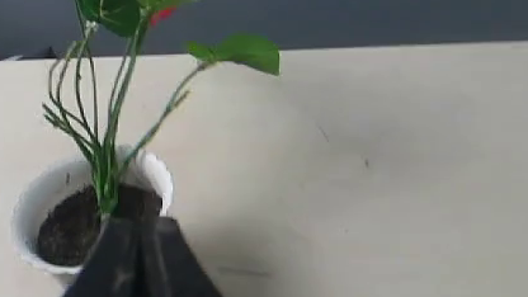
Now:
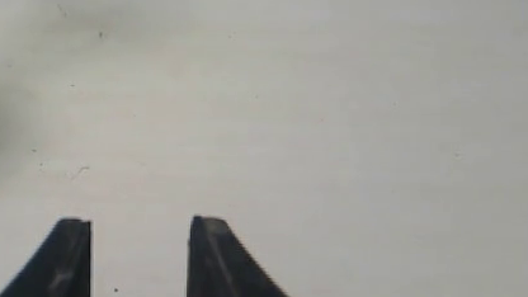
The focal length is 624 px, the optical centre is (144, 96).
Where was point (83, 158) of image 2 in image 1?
out of view
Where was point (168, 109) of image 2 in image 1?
[453, 270]
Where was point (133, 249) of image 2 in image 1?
out of view
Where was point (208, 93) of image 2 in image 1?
[497, 249]
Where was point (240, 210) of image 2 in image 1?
out of view
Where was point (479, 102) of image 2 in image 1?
out of view
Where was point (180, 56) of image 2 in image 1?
[459, 195]
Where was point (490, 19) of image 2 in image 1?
out of view
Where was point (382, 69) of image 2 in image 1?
out of view
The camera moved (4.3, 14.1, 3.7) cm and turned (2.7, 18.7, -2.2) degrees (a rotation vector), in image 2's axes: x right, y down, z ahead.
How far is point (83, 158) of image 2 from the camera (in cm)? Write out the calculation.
In image 1: out of view, so can't triangulate
Depth by eye: about 40.7 cm
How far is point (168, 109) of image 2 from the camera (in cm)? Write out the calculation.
In image 1: (453, 270)
Lens distortion: small
With the camera's turn undone = (453, 270) rotated by (-2.7, -18.7, 2.2) degrees = (224, 291)
Disparity in y = 291 - 109 = 182 px
Pixels from centre = 291 - 96 = 195 px
Depth = (focal length * move down - pixels from centre * move ahead) / disparity = (624 * 14.1 - 195 * 3.7) / 182 = (8798.4 - 721.5) / 182 = 8076.9 / 182 = 44.4 cm
